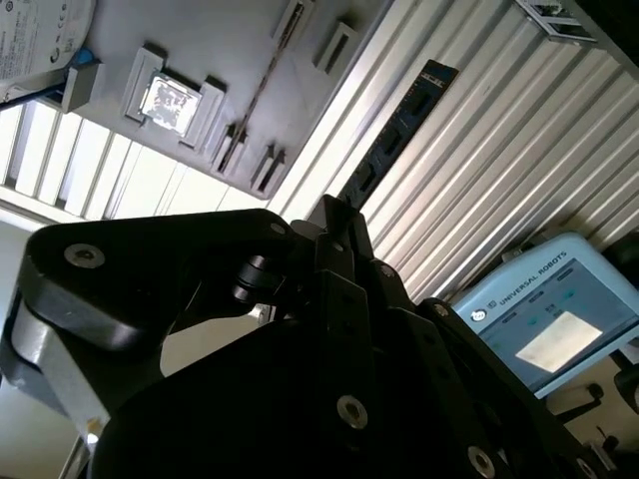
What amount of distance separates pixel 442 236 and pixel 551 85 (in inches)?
6.35

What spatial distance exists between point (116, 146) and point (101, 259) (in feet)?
0.964

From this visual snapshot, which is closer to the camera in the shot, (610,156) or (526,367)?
(610,156)

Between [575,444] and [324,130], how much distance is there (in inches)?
11.32

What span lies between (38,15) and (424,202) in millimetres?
315

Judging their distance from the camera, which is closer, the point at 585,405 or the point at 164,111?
the point at 164,111

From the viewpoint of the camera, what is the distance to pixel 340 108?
0.324 metres

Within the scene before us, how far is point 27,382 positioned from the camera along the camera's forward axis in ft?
0.254

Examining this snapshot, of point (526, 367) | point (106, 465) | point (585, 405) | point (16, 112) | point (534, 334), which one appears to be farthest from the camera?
point (585, 405)

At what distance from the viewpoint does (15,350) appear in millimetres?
76

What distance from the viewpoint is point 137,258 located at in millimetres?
77

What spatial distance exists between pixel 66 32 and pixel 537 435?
30.8 centimetres

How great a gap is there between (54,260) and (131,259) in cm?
1.3

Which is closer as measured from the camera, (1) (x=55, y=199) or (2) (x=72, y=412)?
(2) (x=72, y=412)

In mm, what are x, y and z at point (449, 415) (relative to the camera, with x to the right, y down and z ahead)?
(23, 31, 70)

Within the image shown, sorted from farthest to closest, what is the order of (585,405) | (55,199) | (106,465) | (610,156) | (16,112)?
(585,405), (610,156), (55,199), (16,112), (106,465)

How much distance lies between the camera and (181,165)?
1.110ft

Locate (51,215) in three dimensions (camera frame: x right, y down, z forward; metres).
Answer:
(-0.243, -0.021, 0.356)

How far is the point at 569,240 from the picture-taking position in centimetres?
37.2

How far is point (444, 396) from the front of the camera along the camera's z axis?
0.242ft

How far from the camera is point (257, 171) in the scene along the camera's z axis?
33.1 centimetres

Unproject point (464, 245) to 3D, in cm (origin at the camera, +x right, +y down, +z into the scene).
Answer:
(15.2, 0.8, 41.0)

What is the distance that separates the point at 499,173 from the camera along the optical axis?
14.53 inches
